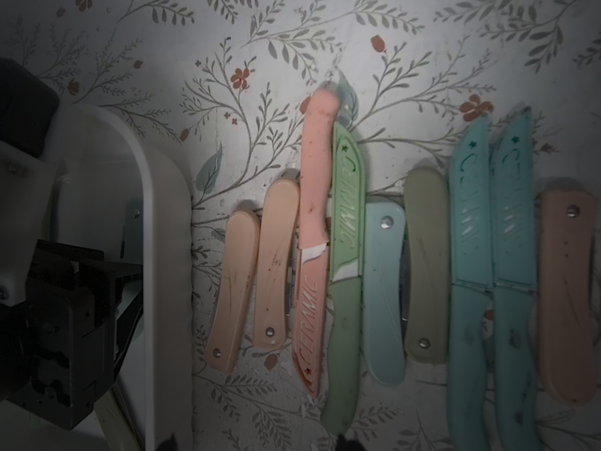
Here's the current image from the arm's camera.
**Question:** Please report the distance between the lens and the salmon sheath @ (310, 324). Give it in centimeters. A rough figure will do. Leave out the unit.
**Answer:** 23

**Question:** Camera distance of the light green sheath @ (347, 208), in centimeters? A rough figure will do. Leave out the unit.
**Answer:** 22

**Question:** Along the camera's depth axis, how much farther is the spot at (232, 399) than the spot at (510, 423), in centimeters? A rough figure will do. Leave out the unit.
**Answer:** 4

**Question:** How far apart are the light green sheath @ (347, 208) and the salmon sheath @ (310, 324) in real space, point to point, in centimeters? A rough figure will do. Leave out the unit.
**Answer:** 7

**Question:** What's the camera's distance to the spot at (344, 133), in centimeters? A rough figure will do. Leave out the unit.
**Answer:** 23

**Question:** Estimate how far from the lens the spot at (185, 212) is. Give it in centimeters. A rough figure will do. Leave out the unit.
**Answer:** 24

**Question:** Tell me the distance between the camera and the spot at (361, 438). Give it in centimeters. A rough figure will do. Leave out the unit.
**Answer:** 22

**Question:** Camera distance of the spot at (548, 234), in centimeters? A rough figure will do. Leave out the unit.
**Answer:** 20

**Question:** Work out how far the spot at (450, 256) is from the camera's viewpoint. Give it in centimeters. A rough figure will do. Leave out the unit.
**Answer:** 21

